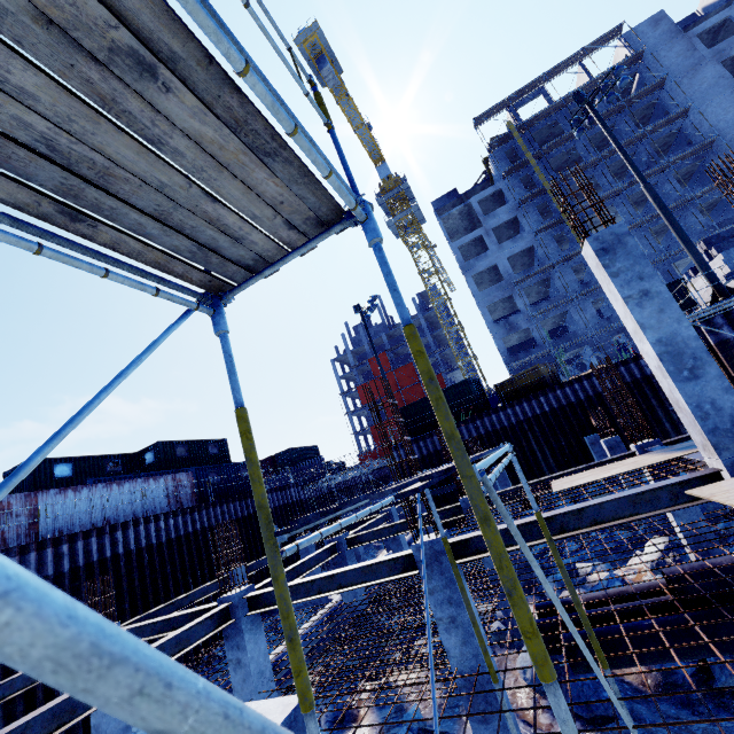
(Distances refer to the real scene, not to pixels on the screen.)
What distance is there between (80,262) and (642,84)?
55.4m

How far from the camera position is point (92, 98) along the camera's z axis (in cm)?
159

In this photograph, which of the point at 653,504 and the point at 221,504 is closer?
the point at 653,504

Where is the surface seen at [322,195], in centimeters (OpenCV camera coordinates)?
(-30, -117, 251)

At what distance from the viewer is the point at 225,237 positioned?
2.59 metres

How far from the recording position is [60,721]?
17.3 ft

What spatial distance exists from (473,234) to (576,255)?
432 inches

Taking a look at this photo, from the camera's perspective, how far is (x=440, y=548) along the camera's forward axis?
6.67 metres

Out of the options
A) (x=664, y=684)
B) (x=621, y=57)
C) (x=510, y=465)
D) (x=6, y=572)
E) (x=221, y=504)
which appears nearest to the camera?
(x=6, y=572)

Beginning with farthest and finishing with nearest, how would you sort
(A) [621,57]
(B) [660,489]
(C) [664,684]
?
(A) [621,57]
(C) [664,684]
(B) [660,489]

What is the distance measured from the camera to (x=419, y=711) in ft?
29.7

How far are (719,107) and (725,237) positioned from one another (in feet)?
99.8

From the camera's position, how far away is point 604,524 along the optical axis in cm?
593

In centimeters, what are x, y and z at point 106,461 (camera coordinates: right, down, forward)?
(-1676, 608, 2358)

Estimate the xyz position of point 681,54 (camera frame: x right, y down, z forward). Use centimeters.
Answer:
(3088, -3066, 3600)

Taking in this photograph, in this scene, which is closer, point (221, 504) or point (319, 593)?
point (319, 593)

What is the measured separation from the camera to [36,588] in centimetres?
27

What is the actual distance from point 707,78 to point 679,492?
4962cm

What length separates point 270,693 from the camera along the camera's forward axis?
803 cm

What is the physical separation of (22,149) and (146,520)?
19311 millimetres

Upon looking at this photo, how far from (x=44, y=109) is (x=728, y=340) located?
17989 mm

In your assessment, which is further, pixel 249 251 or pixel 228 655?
pixel 228 655

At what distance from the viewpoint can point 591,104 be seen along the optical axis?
1658cm
